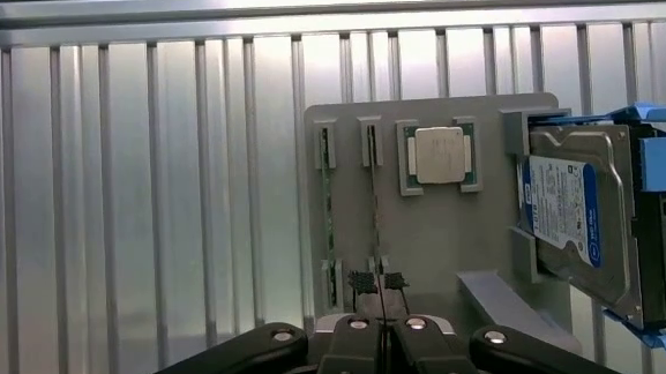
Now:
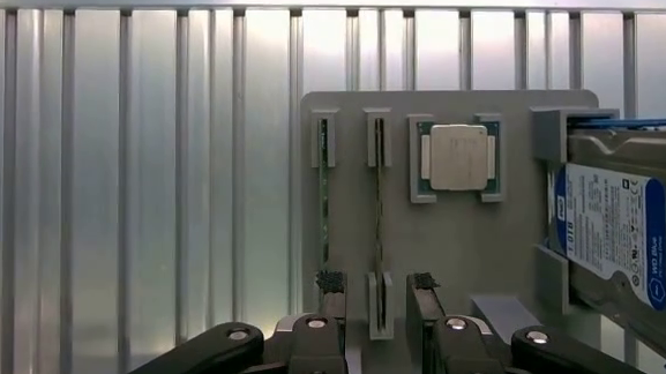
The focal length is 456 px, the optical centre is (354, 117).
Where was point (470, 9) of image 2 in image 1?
[445, 28]
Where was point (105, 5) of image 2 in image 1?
[133, 39]
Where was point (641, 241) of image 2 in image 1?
[582, 214]
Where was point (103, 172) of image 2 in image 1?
[138, 182]
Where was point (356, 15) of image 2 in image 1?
[347, 38]
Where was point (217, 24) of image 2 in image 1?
[230, 51]
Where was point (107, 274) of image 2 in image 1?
[145, 269]
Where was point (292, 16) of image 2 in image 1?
[293, 41]
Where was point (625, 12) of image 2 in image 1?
[578, 24]
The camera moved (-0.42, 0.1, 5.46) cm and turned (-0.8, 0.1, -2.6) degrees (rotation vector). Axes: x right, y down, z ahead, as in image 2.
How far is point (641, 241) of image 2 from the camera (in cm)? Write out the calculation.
In image 1: (582, 214)
Lens distortion: small
Without the rotation = (582, 214) rotated by (0.8, -0.1, 2.6) degrees = (576, 217)
Disparity in x = 576 - 641 = -65 px
Pixels from centre = 576 - 354 = 222 px
Depth = (focal length * move right - pixels from centre * move ahead) / disparity = (456 * (-0.42) - 222 * 5.46) / (-65) = (-191.52 - 1212.12) / (-65) = -1403.64 / (-65) = 21.6 cm
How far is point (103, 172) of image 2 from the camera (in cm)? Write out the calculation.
In image 1: (138, 182)
Lens distortion: small
Without the rotation = (138, 182) rotated by (0.8, -0.1, 2.6) degrees = (135, 166)
Disparity in x = 135 - 103 = 32 px
Pixels from centre = 135 - 354 = -219 px
Depth = (focal length * move right - pixels from centre * move ahead) / disparity = (456 * (-0.42) - (-219) * 5.46) / 32 = (-191.52 - (-1195.74)) / 32 = 1004.22 / 32 = 31.4 cm
